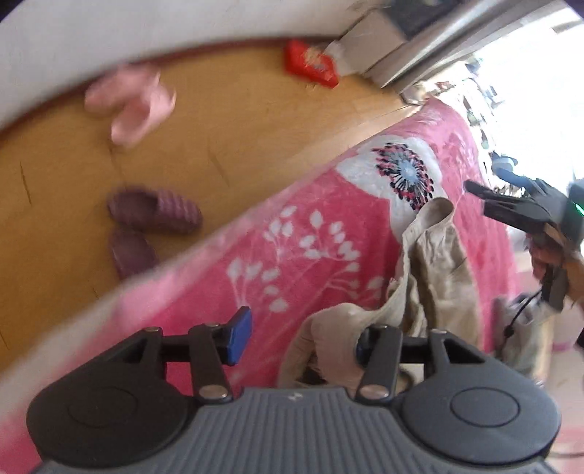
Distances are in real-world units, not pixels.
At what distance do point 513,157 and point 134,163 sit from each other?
2936 millimetres

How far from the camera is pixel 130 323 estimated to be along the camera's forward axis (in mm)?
173

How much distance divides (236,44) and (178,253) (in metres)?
0.83

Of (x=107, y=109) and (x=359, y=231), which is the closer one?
(x=359, y=231)

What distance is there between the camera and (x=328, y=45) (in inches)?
44.78

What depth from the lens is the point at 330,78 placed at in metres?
1.05

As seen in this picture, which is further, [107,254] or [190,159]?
[190,159]

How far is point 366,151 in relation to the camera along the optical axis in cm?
39.0

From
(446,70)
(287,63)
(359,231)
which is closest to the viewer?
(359,231)

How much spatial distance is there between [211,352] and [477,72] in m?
2.37

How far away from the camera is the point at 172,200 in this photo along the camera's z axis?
1.978 ft

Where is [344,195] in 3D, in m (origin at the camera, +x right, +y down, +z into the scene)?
(0.059, -0.065, 0.310)

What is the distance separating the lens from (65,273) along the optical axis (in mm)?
488

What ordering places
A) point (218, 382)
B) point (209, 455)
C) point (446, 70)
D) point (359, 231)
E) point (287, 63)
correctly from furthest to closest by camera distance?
point (446, 70) → point (287, 63) → point (359, 231) → point (218, 382) → point (209, 455)

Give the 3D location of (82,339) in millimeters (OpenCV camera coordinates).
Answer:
(-160, 67, 155)

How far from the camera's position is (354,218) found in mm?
298

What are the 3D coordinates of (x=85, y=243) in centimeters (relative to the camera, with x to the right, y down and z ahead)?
(-50.4, -1.9, 52.8)

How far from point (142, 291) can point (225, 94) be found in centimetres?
84.7

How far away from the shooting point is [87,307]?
50.4cm

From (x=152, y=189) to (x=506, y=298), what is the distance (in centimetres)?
97.4

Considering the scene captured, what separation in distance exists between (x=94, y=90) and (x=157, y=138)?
0.911 feet

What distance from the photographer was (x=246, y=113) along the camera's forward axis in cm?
83.8

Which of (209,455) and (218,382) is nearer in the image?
(209,455)
